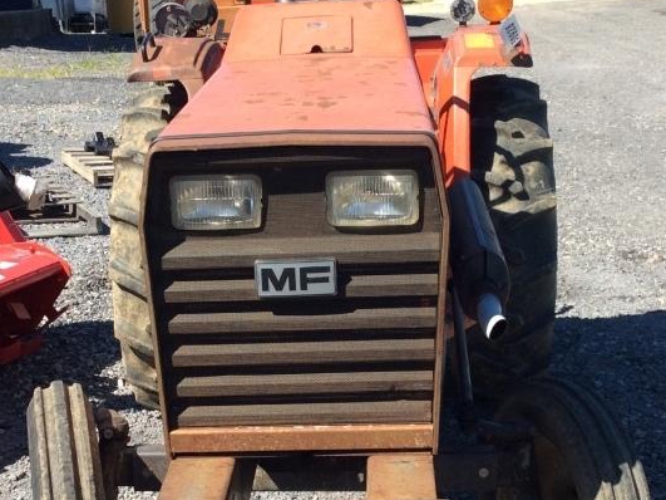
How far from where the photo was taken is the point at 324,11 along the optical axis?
433 cm

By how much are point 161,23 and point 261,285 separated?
2.95 meters

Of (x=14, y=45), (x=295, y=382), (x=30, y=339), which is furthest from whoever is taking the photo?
(x=14, y=45)

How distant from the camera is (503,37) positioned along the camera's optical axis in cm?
454

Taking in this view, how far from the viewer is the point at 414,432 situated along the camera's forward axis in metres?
3.09

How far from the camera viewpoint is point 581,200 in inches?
348

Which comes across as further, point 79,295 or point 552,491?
point 79,295

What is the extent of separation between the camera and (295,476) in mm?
3221

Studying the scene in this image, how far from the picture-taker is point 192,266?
2957 mm

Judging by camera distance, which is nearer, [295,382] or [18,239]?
[295,382]

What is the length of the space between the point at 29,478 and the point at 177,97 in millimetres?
1627

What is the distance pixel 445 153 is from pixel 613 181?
18.6 feet

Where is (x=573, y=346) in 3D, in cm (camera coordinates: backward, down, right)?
(-569, 46, 115)

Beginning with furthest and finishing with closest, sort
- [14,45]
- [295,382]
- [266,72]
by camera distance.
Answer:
[14,45], [266,72], [295,382]

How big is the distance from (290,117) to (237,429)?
2.69 feet

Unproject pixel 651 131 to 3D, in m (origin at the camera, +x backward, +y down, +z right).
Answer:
(-11.78, -1.15, 3.11)

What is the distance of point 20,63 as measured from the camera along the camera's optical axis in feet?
64.3

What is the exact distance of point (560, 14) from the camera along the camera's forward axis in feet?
93.9

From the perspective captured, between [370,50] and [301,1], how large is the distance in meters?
0.78

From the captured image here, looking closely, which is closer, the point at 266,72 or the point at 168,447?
the point at 168,447

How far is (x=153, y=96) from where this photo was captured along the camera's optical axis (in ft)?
16.9

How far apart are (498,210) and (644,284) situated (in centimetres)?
253

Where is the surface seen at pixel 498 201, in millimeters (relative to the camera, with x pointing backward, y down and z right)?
(-4495, -179, 620)
